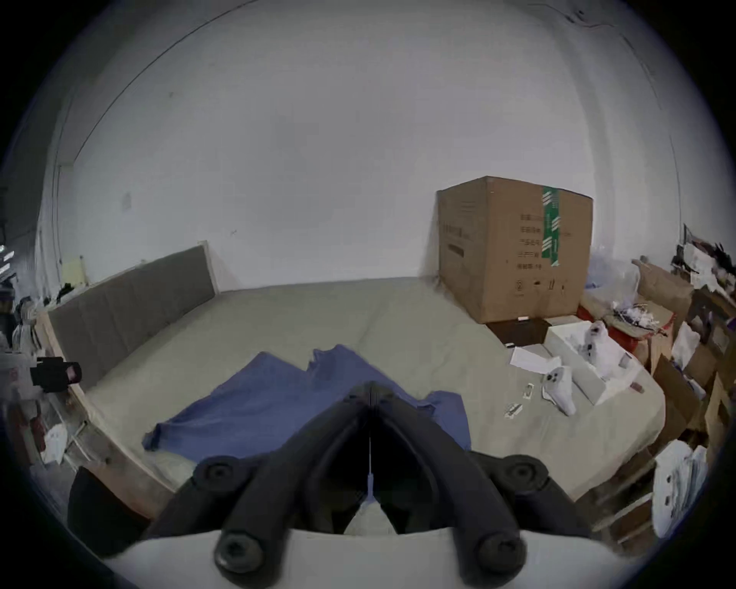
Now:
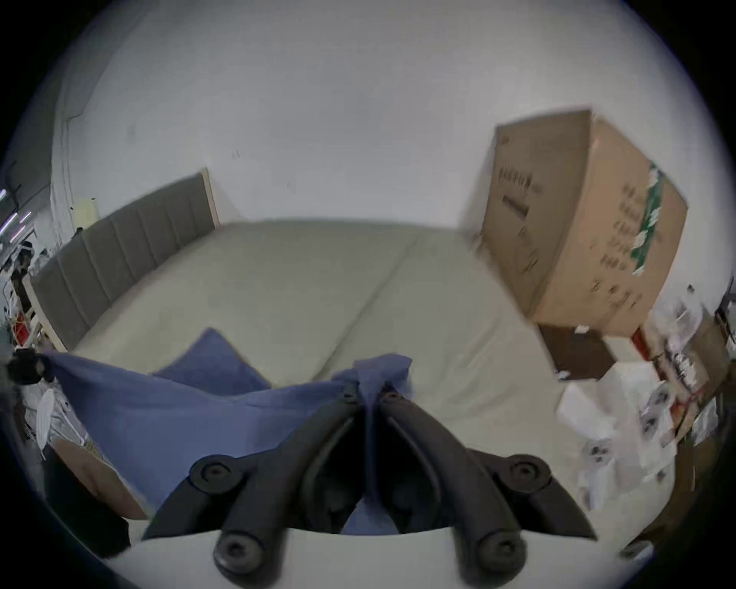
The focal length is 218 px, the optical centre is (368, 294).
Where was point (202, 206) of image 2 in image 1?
[203, 275]
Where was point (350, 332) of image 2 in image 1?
[359, 348]
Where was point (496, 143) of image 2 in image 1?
[438, 205]
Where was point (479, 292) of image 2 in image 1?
[440, 314]
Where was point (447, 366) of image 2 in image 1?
[426, 355]
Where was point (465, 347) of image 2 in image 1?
[435, 344]
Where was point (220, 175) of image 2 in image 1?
[218, 248]
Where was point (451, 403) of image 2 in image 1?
[433, 372]
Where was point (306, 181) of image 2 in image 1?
[296, 253]
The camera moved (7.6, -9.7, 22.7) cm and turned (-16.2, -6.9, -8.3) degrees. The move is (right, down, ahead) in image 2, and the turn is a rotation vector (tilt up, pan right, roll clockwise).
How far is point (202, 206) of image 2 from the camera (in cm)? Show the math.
Match in image 1: (203, 275)
Lens distortion: too large to triangulate
Depth by eye ≈ 97.0 cm
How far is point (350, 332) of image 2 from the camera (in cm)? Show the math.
Match in image 1: (359, 348)
Lens distortion: small
Without the rotation = (359, 348) rotated by (16.2, 6.9, 8.3) degrees = (382, 286)
Parallax in y = 286 - 332 = -46 px
Pixels from centre = 286 - 294 = -8 px
Depth = (focal length * move down - pixels from centre * move ahead) / parallax = (218 * (-9.7) - (-8) * 22.7) / (-46) = (-2114.6 - (-181.6)) / (-46) = -1933 / (-46) = 42.0 cm
